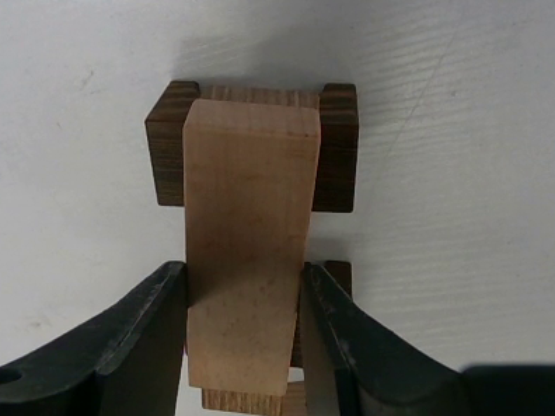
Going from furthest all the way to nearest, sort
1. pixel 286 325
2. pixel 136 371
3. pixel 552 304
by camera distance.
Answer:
pixel 552 304, pixel 286 325, pixel 136 371

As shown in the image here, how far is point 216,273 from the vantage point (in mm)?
142

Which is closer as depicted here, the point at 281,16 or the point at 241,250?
the point at 241,250

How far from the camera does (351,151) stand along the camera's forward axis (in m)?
0.153

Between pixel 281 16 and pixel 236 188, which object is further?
pixel 281 16

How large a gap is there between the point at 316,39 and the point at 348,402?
0.404 feet

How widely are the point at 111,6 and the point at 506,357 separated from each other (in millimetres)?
204

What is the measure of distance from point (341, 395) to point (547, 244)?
0.157m

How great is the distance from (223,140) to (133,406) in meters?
0.059

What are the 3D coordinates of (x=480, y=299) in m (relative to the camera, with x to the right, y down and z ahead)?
(0.080, 0.036, 0.216)

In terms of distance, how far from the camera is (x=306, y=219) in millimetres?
131

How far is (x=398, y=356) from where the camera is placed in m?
0.084

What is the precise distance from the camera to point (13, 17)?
0.169 meters

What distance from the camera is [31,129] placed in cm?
19.1

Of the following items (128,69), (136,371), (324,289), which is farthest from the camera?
(128,69)

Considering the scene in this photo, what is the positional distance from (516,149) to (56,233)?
0.173 meters

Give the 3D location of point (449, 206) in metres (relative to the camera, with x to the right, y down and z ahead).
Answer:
(0.060, 0.000, 0.194)

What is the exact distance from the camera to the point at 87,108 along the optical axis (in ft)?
0.607

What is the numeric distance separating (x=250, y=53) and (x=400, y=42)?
0.149ft

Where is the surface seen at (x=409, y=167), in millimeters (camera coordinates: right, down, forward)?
(45, -14, 187)

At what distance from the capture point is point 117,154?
19.4cm

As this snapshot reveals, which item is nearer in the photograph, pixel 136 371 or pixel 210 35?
pixel 136 371

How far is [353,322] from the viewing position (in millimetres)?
100
